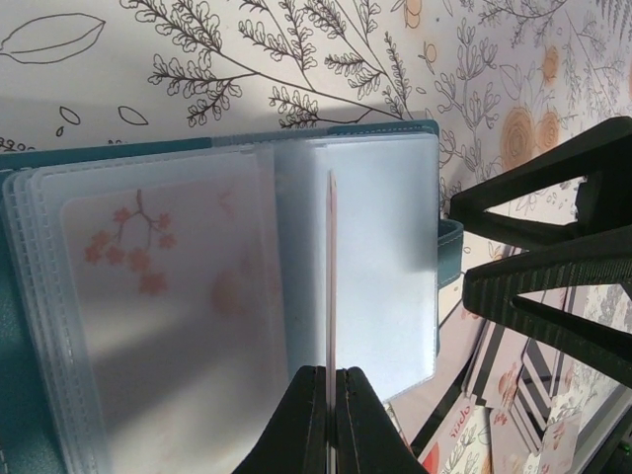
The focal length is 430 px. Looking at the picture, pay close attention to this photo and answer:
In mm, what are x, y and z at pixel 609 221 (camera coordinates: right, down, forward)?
(122, -6, 174)

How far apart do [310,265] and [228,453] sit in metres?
0.056

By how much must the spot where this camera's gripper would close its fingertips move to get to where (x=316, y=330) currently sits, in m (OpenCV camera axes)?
(-0.003, -0.006, 0.032)

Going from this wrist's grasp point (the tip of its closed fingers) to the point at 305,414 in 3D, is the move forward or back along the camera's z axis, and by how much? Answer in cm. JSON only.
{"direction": "back", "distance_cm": 2.5}

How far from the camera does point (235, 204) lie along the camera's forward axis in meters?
0.107

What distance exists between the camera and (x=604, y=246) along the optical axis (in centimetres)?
12.1

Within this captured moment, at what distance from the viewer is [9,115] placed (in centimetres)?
8.6

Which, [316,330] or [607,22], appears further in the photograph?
[607,22]

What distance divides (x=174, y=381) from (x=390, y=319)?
7.5cm

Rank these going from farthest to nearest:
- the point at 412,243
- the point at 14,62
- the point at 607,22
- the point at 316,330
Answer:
the point at 607,22 > the point at 412,243 > the point at 316,330 > the point at 14,62

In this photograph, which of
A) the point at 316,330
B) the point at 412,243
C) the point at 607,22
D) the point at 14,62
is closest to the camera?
the point at 14,62

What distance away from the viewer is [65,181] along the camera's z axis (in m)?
0.081

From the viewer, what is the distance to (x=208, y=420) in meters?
0.111

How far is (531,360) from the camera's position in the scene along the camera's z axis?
270mm

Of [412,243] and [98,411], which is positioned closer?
[98,411]

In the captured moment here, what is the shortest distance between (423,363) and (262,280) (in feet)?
0.262

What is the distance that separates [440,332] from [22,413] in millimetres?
166

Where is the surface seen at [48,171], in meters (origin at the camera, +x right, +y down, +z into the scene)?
(-0.050, -0.012, 0.081)

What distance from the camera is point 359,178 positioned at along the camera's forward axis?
0.432 ft

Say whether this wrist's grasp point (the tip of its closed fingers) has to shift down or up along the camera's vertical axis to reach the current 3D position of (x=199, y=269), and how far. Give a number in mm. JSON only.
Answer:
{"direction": "up", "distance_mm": 26}

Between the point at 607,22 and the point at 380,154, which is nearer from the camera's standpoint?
the point at 380,154

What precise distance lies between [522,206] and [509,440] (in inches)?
6.04

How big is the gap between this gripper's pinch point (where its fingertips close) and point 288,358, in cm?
3.4

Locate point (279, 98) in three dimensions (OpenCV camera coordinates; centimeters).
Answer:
(-1.1, -4.1, 12.6)

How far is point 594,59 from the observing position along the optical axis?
28.3cm

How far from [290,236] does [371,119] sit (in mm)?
58

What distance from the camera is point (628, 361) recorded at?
13.2 centimetres
